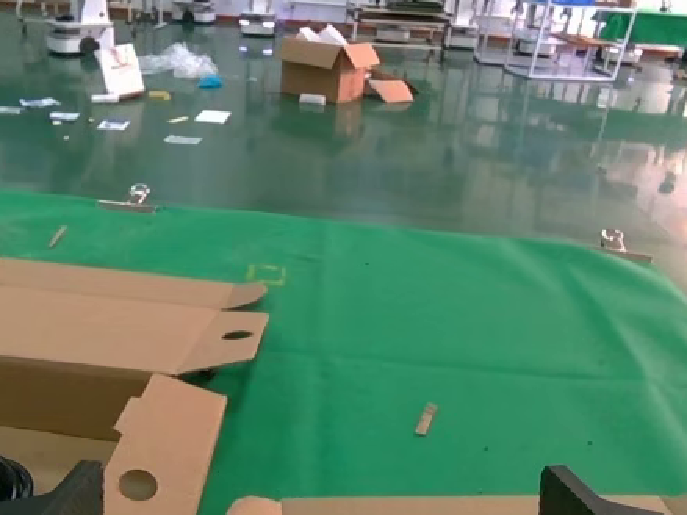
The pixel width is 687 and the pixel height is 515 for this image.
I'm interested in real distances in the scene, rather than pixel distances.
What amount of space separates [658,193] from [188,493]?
10.692ft

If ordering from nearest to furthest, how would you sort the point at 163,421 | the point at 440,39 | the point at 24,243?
the point at 163,421 → the point at 24,243 → the point at 440,39

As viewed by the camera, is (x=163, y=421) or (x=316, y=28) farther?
(x=316, y=28)

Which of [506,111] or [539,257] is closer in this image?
[539,257]

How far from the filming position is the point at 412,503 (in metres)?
0.393

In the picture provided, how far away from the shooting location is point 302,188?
9.253 feet

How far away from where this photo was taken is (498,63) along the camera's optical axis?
17.133 ft

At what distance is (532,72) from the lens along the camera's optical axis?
4913 mm

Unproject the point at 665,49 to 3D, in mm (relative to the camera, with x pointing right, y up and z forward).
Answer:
(2937, 1910, 5746)

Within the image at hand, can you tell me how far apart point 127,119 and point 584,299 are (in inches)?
128.57

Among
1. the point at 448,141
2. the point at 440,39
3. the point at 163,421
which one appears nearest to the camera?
the point at 163,421

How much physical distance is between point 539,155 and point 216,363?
3.305 meters

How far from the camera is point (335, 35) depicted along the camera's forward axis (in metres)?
4.062

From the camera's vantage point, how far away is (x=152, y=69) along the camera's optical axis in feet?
14.156

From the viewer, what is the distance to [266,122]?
357.5 centimetres

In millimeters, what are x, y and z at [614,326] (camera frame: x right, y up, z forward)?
(251, -63, 601)

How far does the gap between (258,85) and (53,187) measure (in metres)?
2.036

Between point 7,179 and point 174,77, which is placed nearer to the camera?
point 7,179

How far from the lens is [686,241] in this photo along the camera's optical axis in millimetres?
2644

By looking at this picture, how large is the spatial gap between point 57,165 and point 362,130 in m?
1.724

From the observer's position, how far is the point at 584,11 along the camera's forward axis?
5.079 meters

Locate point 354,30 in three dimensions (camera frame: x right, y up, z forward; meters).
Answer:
(0.094, 1.990, 5.289)

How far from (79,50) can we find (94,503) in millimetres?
5100
